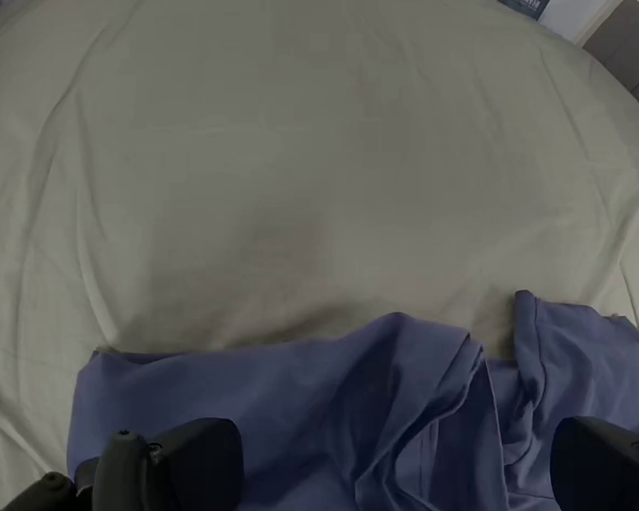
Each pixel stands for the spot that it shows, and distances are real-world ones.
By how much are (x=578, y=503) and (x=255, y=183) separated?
21.6cm

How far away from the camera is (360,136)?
22.3 centimetres

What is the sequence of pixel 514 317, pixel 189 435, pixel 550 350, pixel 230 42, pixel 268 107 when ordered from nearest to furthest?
pixel 189 435 < pixel 550 350 < pixel 514 317 < pixel 268 107 < pixel 230 42

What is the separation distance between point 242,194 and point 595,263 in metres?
0.32

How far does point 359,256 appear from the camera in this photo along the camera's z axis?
0.18m

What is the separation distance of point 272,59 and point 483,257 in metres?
0.25

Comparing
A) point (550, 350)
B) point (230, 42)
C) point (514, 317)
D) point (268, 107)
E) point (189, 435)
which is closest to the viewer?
point (189, 435)

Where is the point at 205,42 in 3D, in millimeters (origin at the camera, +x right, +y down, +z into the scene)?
(-124, -204, 252)

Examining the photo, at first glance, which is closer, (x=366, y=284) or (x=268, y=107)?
(x=366, y=284)

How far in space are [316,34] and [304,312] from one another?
28.7 centimetres

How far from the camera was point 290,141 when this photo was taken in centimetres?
21.2

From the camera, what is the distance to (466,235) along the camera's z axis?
0.20 meters

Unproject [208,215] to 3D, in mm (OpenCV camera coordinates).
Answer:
(-67, -24, 180)

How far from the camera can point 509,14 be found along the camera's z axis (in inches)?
20.98

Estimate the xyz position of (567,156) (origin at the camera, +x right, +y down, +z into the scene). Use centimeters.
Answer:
(28.9, -12.9, 27.9)

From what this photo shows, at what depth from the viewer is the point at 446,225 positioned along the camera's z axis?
20.3 cm

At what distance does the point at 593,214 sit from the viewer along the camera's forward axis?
24.8cm

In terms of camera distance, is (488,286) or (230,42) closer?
(488,286)

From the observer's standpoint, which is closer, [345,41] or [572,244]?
[572,244]

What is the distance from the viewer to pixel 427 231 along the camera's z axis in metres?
0.20

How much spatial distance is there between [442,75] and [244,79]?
209 millimetres

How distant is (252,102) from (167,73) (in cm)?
9.3

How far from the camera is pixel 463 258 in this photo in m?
0.19
